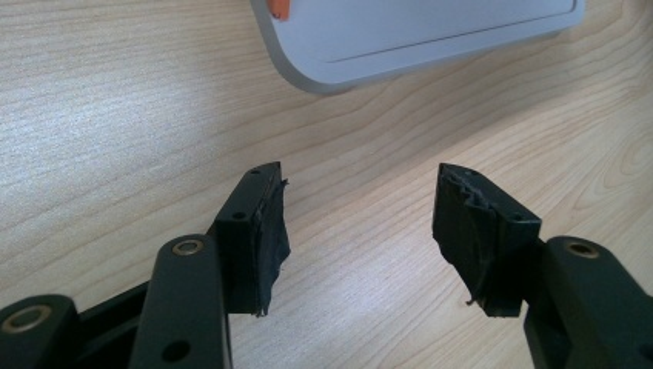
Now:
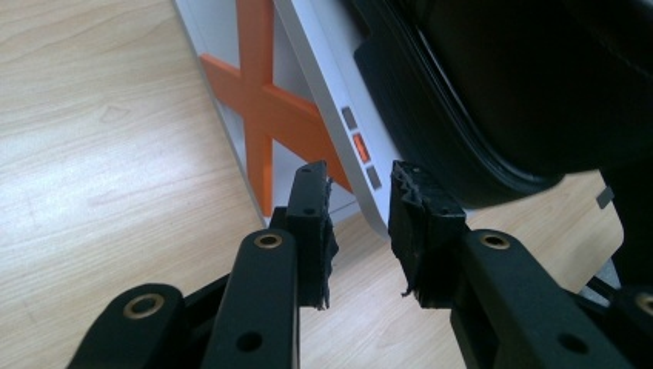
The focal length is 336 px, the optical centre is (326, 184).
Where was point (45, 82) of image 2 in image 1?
out of view
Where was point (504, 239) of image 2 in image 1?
on the gripper
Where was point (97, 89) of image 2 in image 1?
out of view
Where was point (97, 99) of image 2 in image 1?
out of view
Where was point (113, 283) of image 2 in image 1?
out of view
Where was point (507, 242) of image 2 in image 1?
on the gripper
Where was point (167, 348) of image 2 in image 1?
on the gripper
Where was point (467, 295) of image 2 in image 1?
on the gripper
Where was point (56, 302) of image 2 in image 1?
out of view
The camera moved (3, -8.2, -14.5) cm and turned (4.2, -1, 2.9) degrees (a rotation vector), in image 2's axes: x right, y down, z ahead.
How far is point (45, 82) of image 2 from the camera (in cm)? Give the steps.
Same point in image 1: out of view, so can't triangulate
Estimated depth ~ 24.0 cm
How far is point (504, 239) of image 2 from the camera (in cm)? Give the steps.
Same point in image 1: it moves with the camera, so can't triangulate
Estimated depth ~ 7.3 cm
